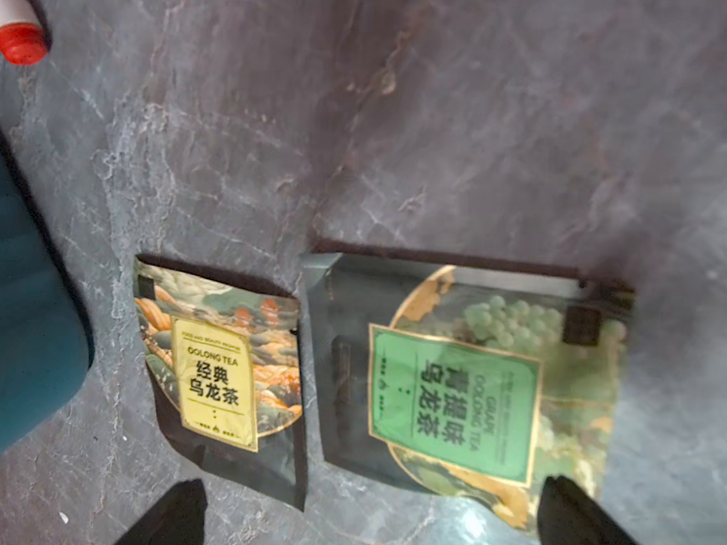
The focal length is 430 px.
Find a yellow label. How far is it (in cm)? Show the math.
Location: (214, 375)
Endpoints: (208, 323), (220, 440)
Size in the image = sqrt((220 - 208)**2 + (440 - 323)**2) = 118 px
Physical size ~ 4.8 cm
Distance from the camera = focal length * physical size / size in the image = 430 * 4.8 / 118 = 17.5 cm
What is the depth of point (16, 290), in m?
0.171
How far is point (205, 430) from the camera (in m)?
0.180
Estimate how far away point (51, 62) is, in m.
0.157
